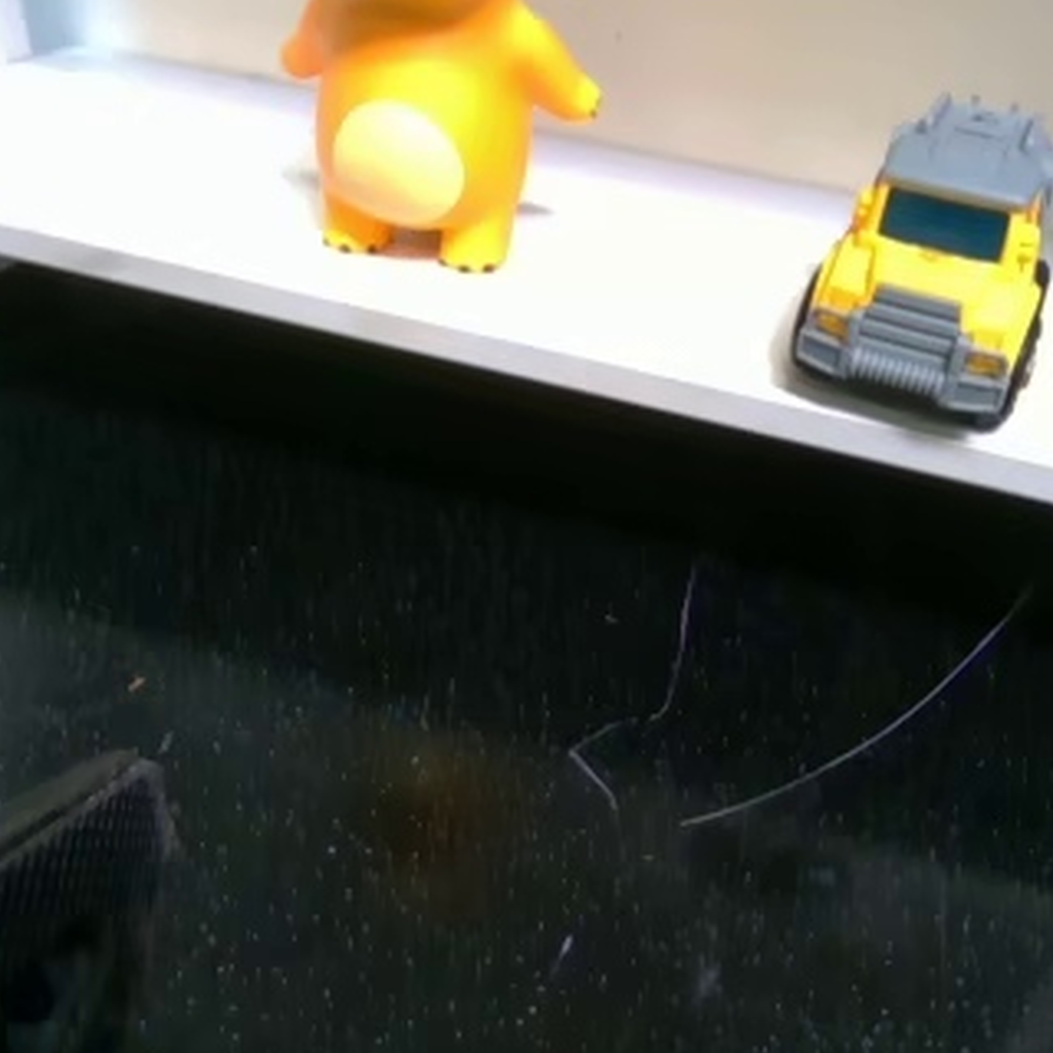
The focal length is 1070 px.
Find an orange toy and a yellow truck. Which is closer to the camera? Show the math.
Orange toy: at (422, 41), depth: about 30.3 cm
Yellow truck: at (926, 294), depth: about 27.3 cm
Comparison: 27.3 < 30.3
Closer: yellow truck
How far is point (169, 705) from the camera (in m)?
0.299
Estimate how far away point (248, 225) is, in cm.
35.3
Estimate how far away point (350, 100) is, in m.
0.310
